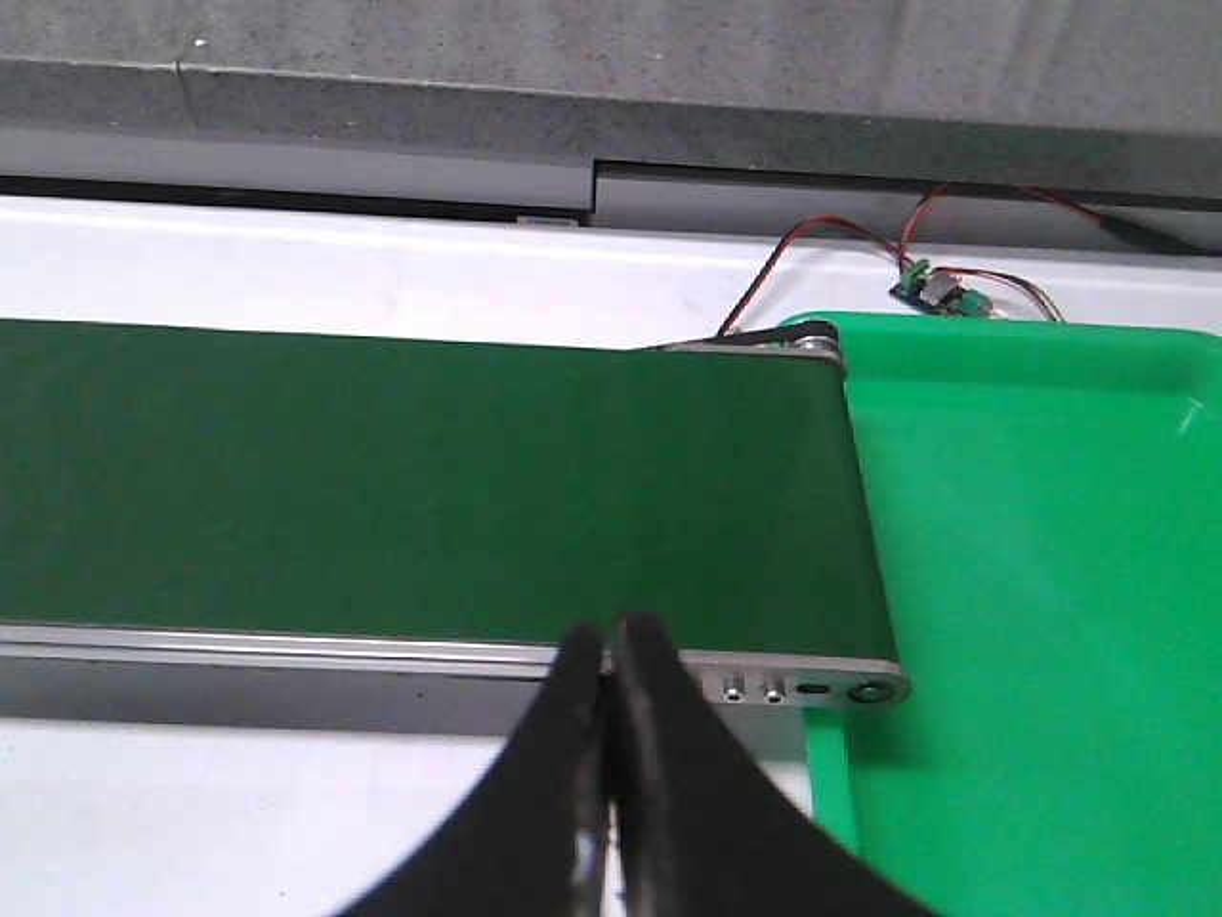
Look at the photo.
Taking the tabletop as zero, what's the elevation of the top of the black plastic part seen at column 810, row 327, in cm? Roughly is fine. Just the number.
7
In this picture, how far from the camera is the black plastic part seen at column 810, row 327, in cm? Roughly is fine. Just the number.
43
